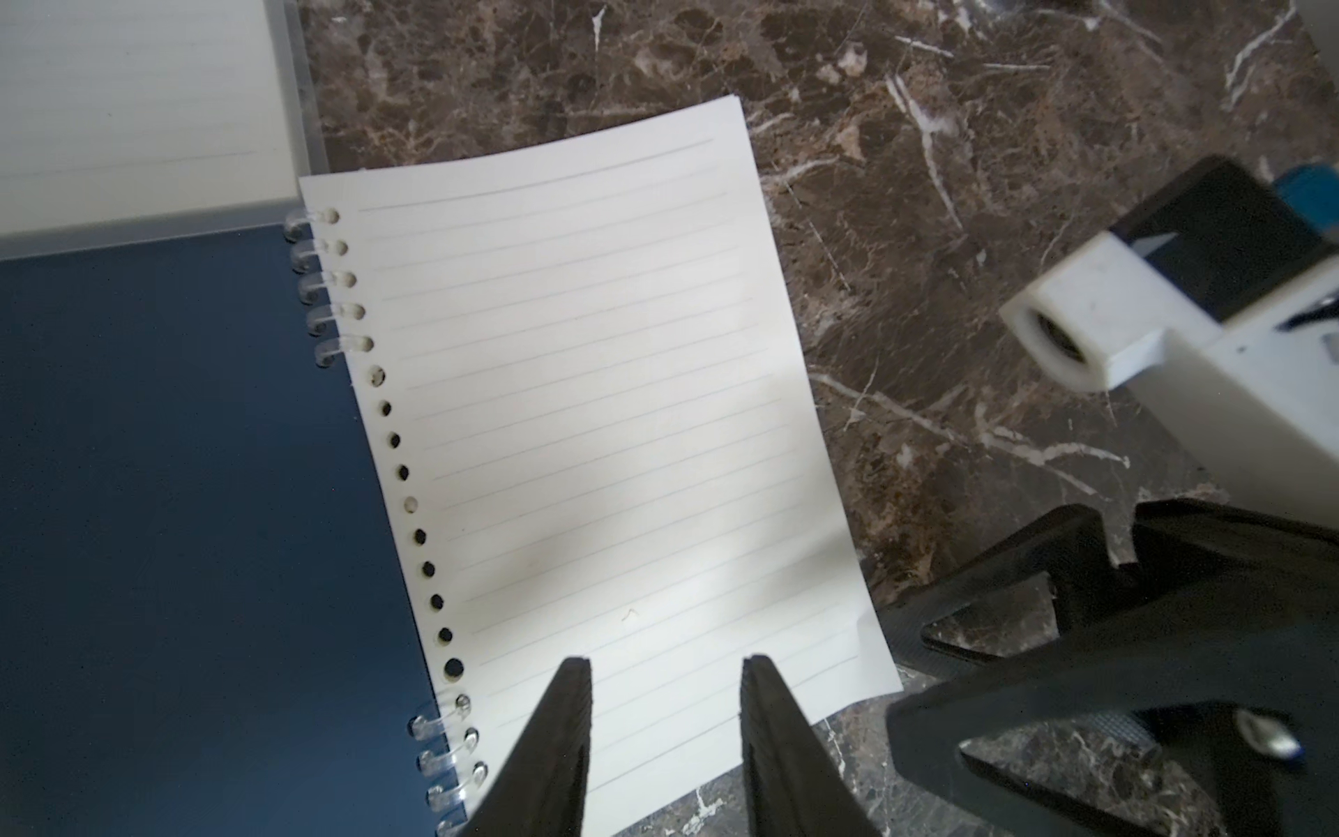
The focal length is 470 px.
If this photo were rotated a quarter turn clockwise, which part would the blue cover at (216,678) end up in, top or bottom? -> Top.
Facing the lens head-on, would the blue cover at (216,678) be off to your right or left? -> Right.
